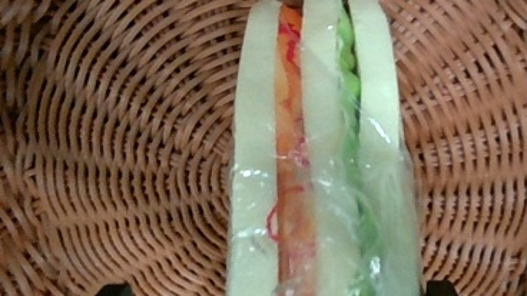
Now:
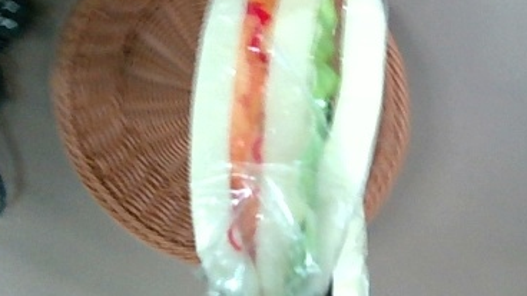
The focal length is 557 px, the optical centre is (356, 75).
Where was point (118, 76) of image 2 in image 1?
[11, 80]
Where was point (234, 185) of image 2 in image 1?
moved
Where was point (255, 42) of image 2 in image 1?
moved
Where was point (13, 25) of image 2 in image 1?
out of view
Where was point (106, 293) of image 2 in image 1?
out of view
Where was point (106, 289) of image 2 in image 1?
out of view
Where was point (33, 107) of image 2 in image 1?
out of view
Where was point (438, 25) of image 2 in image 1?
out of view
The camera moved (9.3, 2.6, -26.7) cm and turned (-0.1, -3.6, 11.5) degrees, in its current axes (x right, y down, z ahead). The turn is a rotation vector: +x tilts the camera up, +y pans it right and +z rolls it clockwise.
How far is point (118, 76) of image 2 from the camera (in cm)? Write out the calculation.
Match in image 1: (11, 80)
Lens distortion: small
Without the rotation = (11, 80) rotated by (0.1, 3.6, -11.5) degrees = (65, 142)
Parallax in y = 142 - 76 = 66 px
Pixels from centre = 142 - 75 = 67 px
Depth = (focal length * move down - pixels from centre * move ahead) / parallax = (557 * 2.6 - 67 * (-26.7)) / 66 = (1448.2 - (-1788.9)) / 66 = 3237.1 / 66 = 49.0 cm
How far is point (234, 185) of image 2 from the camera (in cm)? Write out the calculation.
Match in image 1: it moved, so can't triangulate
Depth ~ 14.3 cm
